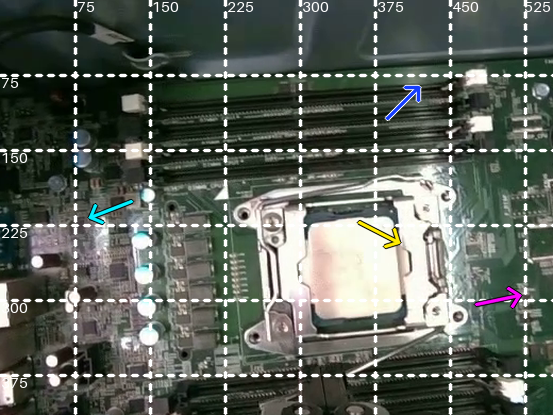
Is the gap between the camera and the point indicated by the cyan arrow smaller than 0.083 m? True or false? false
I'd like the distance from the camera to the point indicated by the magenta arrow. About 0.193 m.
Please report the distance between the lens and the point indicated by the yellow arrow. 0.187 m from the camera.
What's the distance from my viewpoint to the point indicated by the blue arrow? It's 0.194 m away.
